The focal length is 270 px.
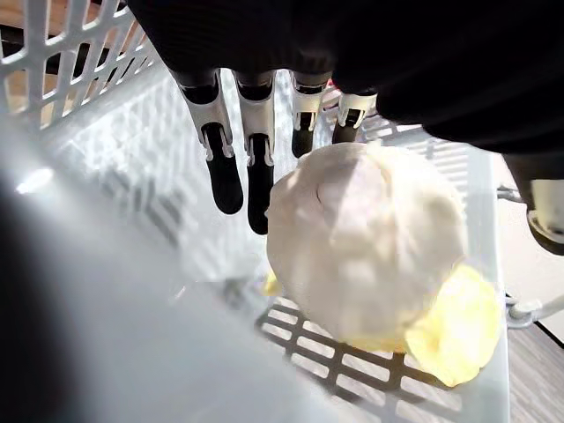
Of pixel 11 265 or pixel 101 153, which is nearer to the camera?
pixel 11 265

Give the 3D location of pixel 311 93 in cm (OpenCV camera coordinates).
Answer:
(0.9, -5.4, 11.5)

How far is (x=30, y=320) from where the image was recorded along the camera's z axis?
12.8cm

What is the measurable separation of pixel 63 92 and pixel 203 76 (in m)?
0.102

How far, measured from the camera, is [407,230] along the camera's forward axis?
0.104 metres

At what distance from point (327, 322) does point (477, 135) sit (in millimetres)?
85

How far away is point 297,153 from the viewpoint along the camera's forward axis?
16.4 cm

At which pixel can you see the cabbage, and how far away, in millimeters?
(367, 246), 104 millimeters

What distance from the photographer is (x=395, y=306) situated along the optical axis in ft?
0.347

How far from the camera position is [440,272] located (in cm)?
10.6

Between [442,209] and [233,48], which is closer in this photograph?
[233,48]

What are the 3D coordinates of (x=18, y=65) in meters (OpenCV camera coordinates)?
(-0.115, -0.065, 0.110)

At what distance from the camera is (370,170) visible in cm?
11.0

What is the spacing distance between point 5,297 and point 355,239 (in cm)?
16.6

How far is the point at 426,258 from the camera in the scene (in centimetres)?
10.6

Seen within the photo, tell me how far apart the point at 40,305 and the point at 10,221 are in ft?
0.148

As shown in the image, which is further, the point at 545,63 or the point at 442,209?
the point at 442,209

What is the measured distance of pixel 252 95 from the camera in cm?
12.3
